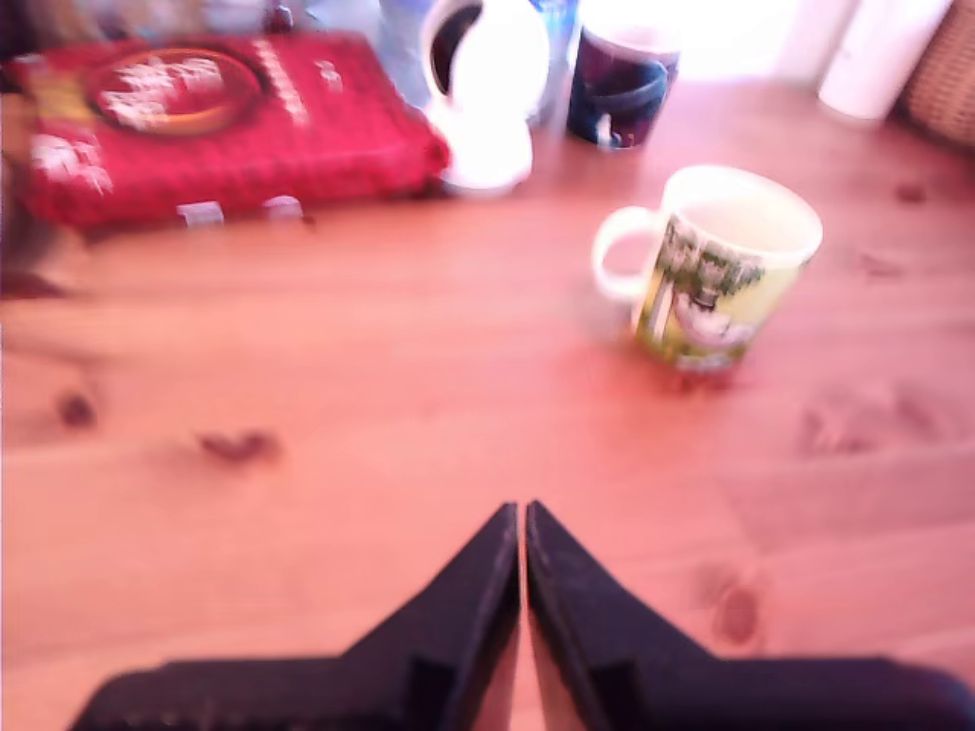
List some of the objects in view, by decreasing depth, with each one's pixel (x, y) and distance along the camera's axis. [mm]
- white cylindrical container: [884, 40], 635 mm
- dark blue mug: [620, 89], 510 mm
- white printed mug: [728, 242], 398 mm
- red coffee package: [128, 131], 397 mm

